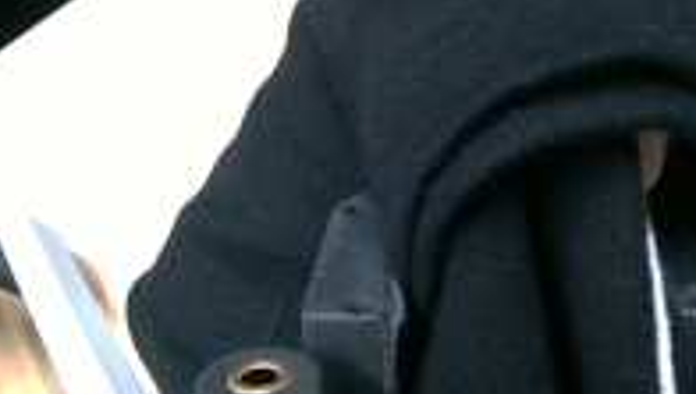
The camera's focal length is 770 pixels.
closer one? point (619, 264) / point (129, 193)
A: point (129, 193) B: point (619, 264)
B
closer one? point (520, 33) / point (211, 143)
A: point (520, 33) B: point (211, 143)
A
closer one? point (62, 189) / point (466, 168)
A: point (466, 168) B: point (62, 189)
A
What's the camera depth reading for the black knit cloth at (669, 108)?
A: 7 cm B: 12 cm C: 2 cm D: 4 cm
A
Along the viewing direction, how far away is point (491, 115)?
A: 5 cm B: 11 cm C: 18 cm D: 7 cm
D
